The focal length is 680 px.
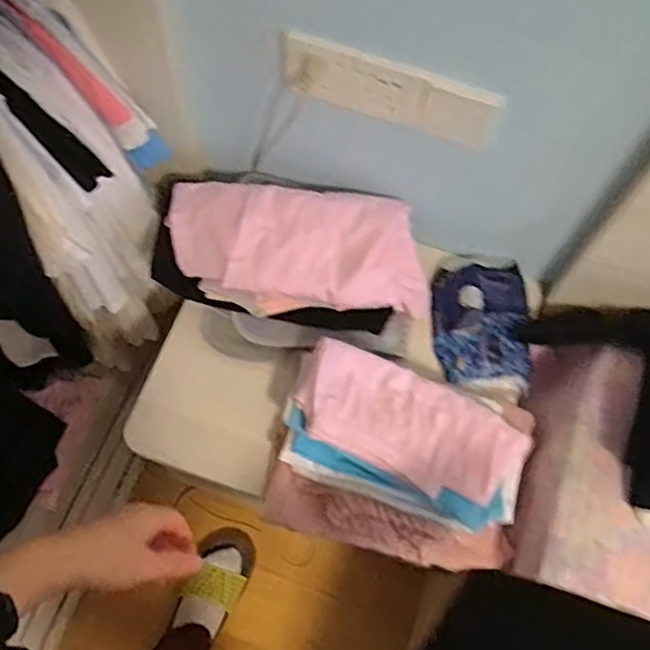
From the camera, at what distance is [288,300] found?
919 millimetres

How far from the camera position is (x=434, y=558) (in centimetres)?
82.8

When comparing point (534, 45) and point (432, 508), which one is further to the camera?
point (534, 45)

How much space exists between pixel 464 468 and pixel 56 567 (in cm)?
50.7

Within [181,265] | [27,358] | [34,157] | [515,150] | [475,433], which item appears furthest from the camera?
[27,358]

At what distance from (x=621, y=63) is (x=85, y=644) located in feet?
4.06

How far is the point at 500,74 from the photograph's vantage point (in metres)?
0.99

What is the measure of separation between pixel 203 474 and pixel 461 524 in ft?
1.21

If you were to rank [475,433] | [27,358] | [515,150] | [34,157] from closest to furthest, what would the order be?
[34,157] → [475,433] → [515,150] → [27,358]

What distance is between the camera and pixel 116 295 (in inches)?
37.62

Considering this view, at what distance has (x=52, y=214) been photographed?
32.66 inches

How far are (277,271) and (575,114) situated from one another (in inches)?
19.71

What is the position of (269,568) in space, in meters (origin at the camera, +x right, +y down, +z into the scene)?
(-0.101, 0.444, 1.233)

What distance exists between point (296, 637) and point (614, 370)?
73.5 centimetres

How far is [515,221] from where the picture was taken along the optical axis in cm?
107.9

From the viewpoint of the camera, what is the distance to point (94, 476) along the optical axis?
1.23 metres

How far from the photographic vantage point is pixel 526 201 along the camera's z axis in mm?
1061

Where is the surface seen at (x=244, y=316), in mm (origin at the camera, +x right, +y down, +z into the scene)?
(-112, -12, 938)

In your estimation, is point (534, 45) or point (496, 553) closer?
point (496, 553)

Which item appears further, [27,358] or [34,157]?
[27,358]

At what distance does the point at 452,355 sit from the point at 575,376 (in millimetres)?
167

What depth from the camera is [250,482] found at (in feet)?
3.17

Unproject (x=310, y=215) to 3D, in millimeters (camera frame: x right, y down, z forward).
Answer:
(-20, -150, 925)
